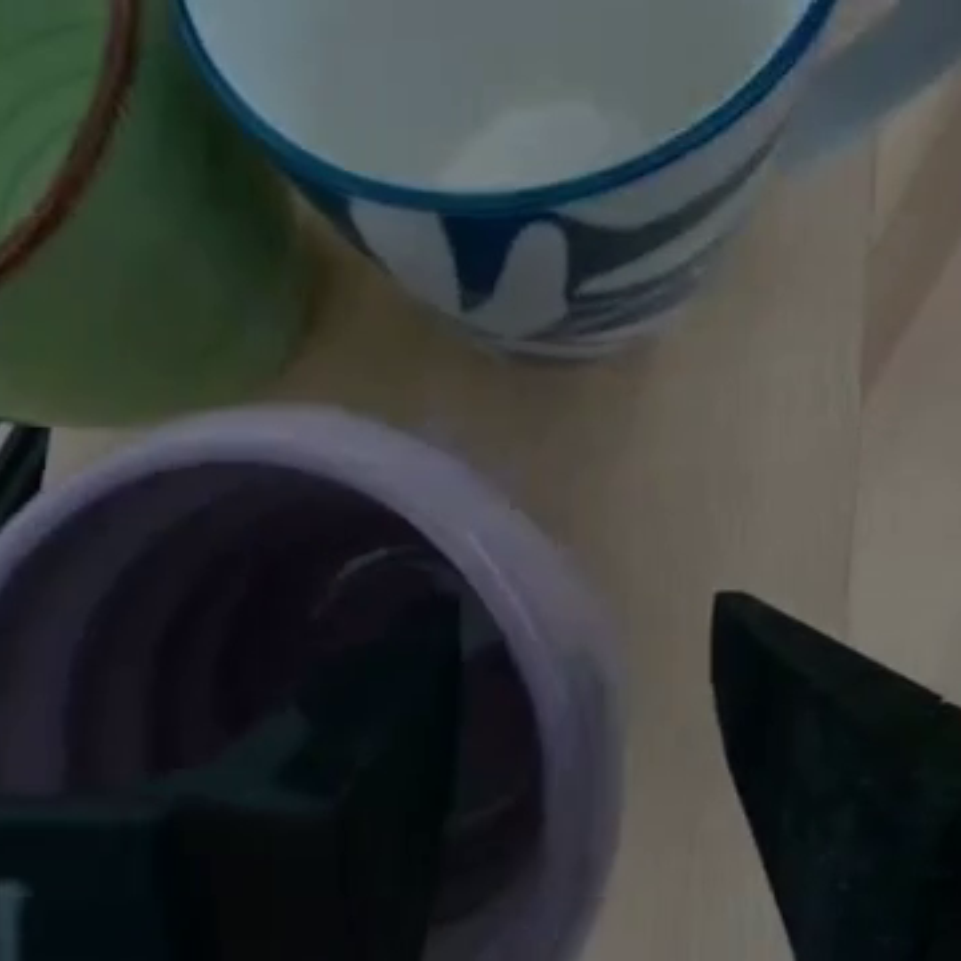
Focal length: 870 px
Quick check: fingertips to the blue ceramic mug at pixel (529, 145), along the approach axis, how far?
4.7 inches from the fingertips.
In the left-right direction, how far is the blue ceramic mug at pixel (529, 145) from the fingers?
Maybe 0.3 inches left.
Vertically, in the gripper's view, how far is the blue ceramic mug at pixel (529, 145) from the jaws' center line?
2.4 inches up.
